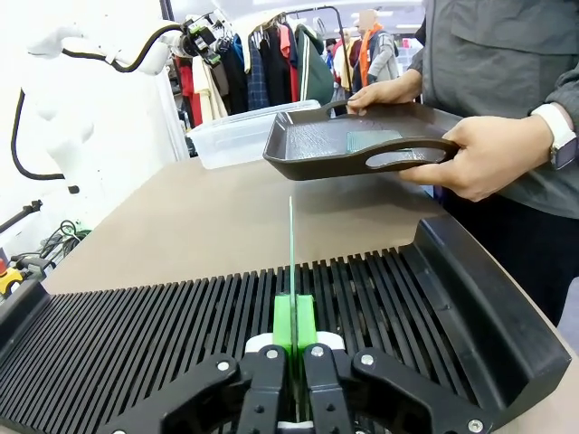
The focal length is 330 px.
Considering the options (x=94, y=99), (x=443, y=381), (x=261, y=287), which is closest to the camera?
(x=443, y=381)

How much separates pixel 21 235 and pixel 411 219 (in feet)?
4.342

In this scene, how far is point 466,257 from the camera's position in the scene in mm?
207

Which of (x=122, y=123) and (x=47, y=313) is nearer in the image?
(x=47, y=313)

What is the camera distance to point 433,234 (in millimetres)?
243

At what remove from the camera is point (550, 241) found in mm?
340

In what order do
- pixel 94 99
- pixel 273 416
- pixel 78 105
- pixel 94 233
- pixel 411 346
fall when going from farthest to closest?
pixel 94 99 → pixel 78 105 → pixel 94 233 → pixel 411 346 → pixel 273 416

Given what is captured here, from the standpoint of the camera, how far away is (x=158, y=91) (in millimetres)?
1967

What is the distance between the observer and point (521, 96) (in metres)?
0.316

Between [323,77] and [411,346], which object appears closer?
[411,346]

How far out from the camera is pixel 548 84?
0.920 feet

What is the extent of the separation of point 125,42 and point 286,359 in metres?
1.004

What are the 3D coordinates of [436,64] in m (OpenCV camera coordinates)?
(0.229, -0.252, 0.434)

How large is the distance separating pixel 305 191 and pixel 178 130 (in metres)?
2.013

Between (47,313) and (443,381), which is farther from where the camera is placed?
(47,313)

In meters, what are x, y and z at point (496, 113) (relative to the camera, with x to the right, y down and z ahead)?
(0.276, -0.150, 0.359)

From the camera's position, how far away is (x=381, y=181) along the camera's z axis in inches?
18.92

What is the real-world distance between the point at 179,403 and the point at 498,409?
0.499ft

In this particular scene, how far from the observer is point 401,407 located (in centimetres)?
9.2

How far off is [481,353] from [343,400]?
118mm

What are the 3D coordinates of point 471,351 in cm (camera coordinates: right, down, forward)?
(10.7, 7.4, 16.2)

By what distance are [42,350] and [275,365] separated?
26.2 centimetres

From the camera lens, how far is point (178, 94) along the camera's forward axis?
2.430m
